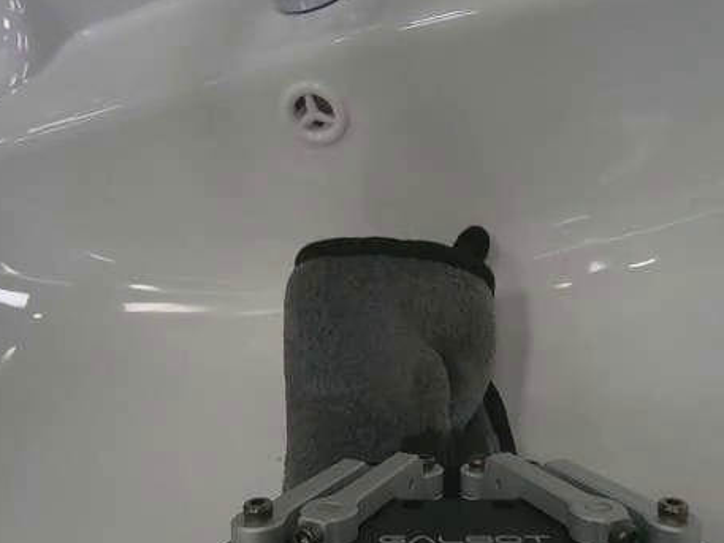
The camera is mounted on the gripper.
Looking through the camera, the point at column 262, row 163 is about 297mm away.
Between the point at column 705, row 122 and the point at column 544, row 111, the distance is 59mm.
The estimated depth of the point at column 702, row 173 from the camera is 227mm.
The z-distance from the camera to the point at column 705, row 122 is 221mm.
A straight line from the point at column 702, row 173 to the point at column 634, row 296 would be 53mm long.
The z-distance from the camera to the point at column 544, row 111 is 241mm.
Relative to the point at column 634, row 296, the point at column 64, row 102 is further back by 98mm.
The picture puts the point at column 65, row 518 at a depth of 314mm.
